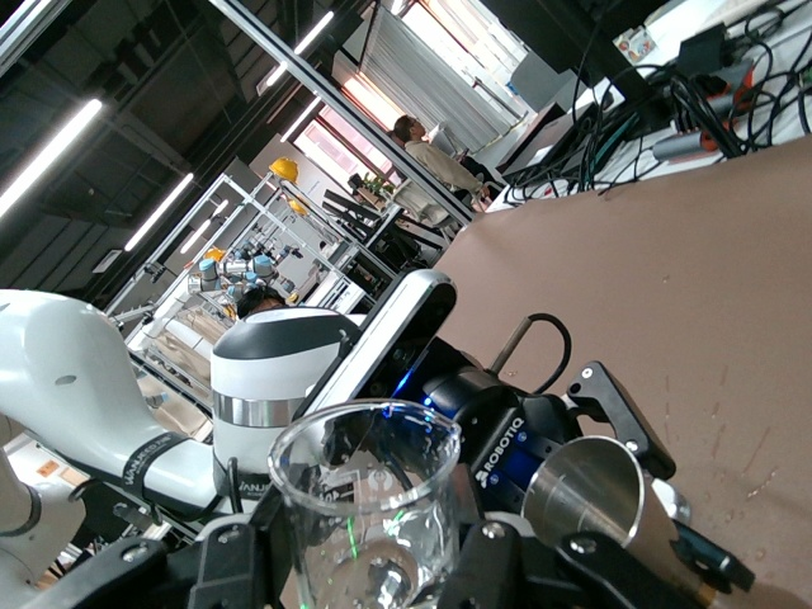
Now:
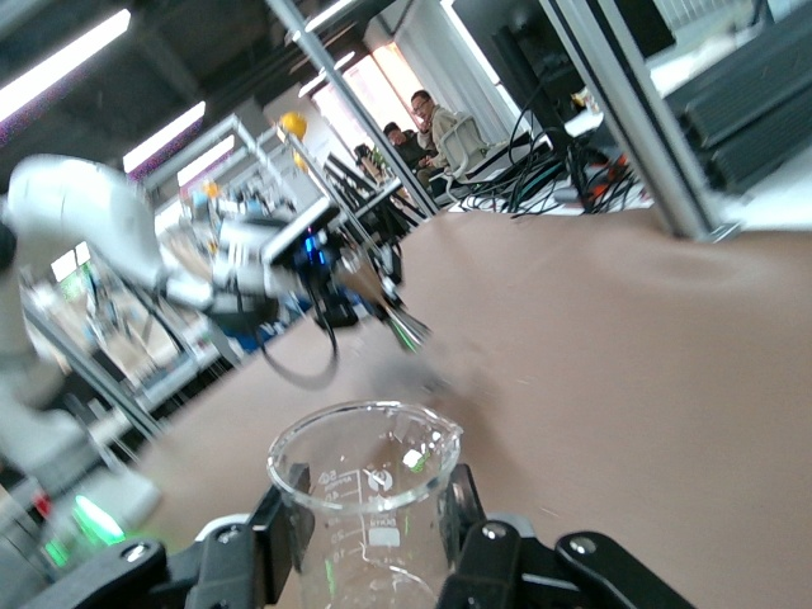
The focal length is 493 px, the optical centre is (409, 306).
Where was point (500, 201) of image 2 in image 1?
[562, 182]
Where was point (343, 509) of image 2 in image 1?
moved
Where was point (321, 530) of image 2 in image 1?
moved
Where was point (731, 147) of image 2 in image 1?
out of view
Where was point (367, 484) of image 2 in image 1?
moved
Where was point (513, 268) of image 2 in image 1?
[647, 254]
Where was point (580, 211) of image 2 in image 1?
[711, 159]
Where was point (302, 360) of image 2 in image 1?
hidden
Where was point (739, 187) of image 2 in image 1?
out of view
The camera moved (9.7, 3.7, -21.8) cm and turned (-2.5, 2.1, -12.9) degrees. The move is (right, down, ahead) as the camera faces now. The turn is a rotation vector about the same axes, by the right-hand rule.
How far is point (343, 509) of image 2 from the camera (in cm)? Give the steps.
Match in image 1: it moved, so can't triangulate
Depth ≈ 12.3 cm
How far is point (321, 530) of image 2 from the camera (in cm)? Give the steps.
Match in image 1: it moved, so can't triangulate
Depth ≈ 12.7 cm
